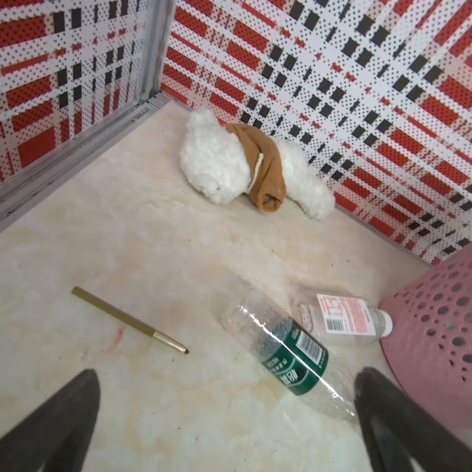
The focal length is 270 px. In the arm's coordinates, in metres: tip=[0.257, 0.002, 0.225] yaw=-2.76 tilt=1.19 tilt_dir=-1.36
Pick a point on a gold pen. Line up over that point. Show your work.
Gold pen: at (129, 319)
Where the gripper would land: (137, 434)
Offset right in the image ≈ -0.030 m
Offset up in the image ≈ 0.098 m
Image right, in the arm's axes = (cos(yaw), sin(yaw)) = (cos(-2.76), sin(-2.76)) = (-0.928, -0.372)
Image up, in the arm's axes = (-sin(yaw), cos(yaw)) = (0.372, -0.928)
Move = offset right × image right + offset up × image up = -0.030 × (-0.928, -0.372) + 0.098 × (0.372, -0.928) = (0.064, -0.080) m
Goal = tip + move = (0.257, 0.002) + (0.064, -0.080) = (0.321, -0.078) m
Distance to move = √(0.064² + (-0.080)²) = 0.102 m
Lined up already (within 0.02 m)? 0.102 ≥ 0.02, so no
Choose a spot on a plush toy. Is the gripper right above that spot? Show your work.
Plush toy: at (225, 163)
Where the gripper would land: (137, 434)
Offset right in the image ≈ 0.052 m
Offset up in the image ≈ 0.299 m
Image right, in the arm's axes = (cos(yaw), sin(yaw)) = (cos(-2.76), sin(-2.76)) = (-0.928, -0.372)
Image up, in the arm's axes = (-sin(yaw), cos(yaw)) = (0.372, -0.928)
Move = offset right × image right + offset up × image up = 0.052 × (-0.928, -0.372) + 0.299 × (0.372, -0.928) = (0.063, -0.297) m
Goal = tip + move = (0.257, 0.002) + (0.063, -0.297) = (0.320, -0.295) m
Distance to move = √(0.063² + (-0.297)²) = 0.304 m
Lined up (within 0.02 m)? 0.304 ≥ 0.02, so no
